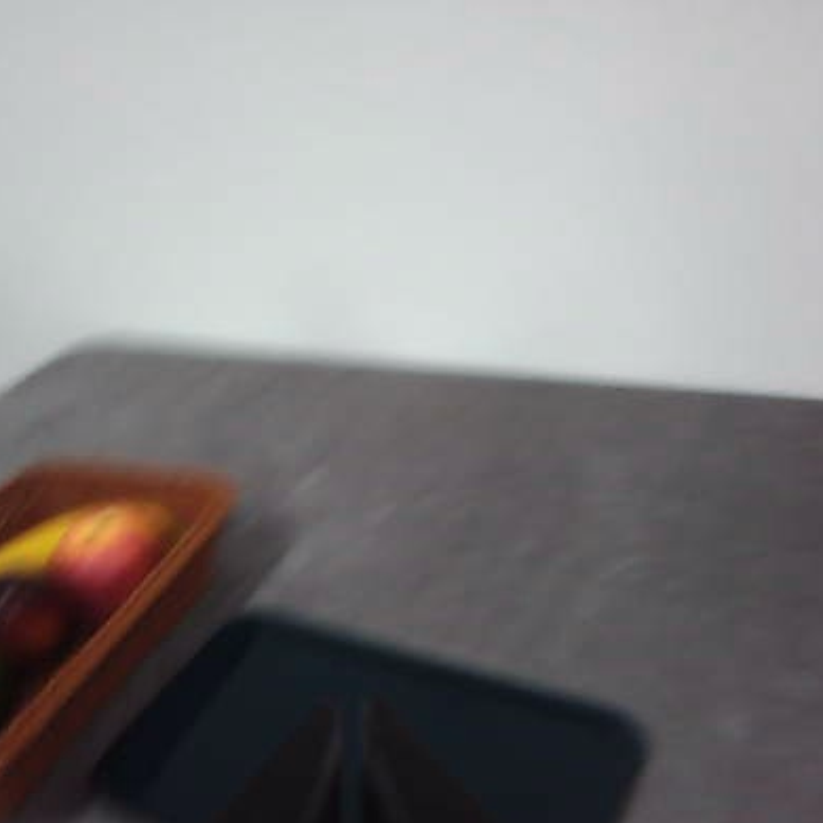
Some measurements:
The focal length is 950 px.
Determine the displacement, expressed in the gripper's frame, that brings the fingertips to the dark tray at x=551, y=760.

10.5 centimetres to the right; 22.8 centimetres down; 30.4 centimetres forward.

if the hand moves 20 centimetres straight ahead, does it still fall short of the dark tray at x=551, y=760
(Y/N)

Y

